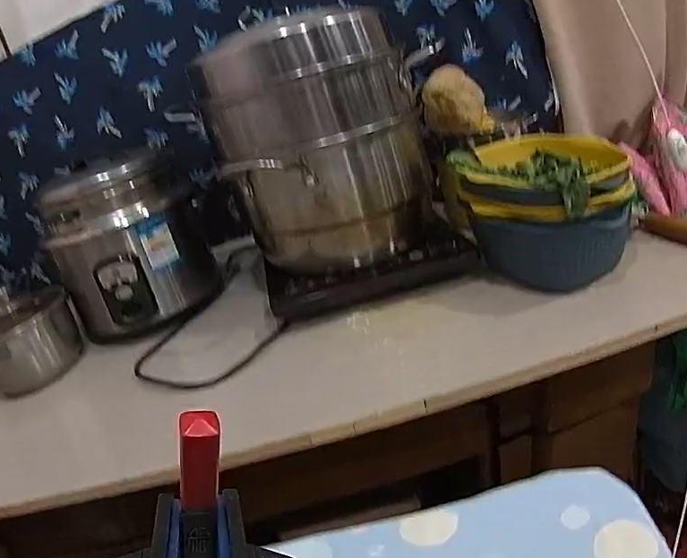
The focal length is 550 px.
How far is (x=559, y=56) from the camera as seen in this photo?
0.88m

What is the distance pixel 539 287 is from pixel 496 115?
34.8 centimetres

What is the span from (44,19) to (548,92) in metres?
0.95

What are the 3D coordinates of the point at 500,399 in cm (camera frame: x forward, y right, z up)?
(68.9, 20.7, -14.6)

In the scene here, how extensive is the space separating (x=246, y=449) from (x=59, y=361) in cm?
40.6

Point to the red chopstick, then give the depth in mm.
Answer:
[196, 464], 99 mm

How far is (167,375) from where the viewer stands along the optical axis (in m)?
0.67

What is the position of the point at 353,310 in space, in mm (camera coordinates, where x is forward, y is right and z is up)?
(719, 13, -40)

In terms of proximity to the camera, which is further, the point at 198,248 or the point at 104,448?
the point at 198,248

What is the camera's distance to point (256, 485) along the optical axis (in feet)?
2.05

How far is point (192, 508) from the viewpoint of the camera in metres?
0.10

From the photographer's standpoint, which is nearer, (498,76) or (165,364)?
(165,364)

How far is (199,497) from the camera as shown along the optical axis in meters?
0.10

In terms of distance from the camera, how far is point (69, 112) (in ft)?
2.93

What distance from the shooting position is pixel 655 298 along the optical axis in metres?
0.59

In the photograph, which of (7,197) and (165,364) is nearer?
(165,364)

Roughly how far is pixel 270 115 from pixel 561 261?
37.0 centimetres

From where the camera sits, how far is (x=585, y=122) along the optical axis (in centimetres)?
91.5
